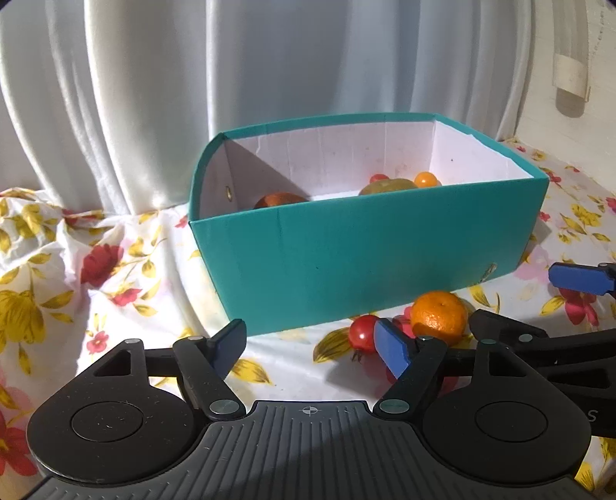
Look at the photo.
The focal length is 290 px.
### Which one is closer up, the spot at (504, 352) or the spot at (91, 299)?
the spot at (504, 352)

### Tell me if the spot at (192, 300) is nearer to the camera than 100 millimetres.
no

### Estimate depth: the spot at (521, 239). [mm]
around 213 millimetres

### How much distance separates the camera from the spot at (355, 387)? [mm]
around 178 millimetres

### Estimate the distance between the camera and the spot at (364, 156). [mm]
around 356 millimetres

### Let me know the depth of the spot at (107, 201). [mm]
around 365 millimetres

### Give the 3D distance separating the spot at (107, 201) and the spot at (192, 300). [mm]
around 267 millimetres

### I'm wondering how far the spot at (91, 299) is from the spot at (504, 352). [mm]
around 355 millimetres

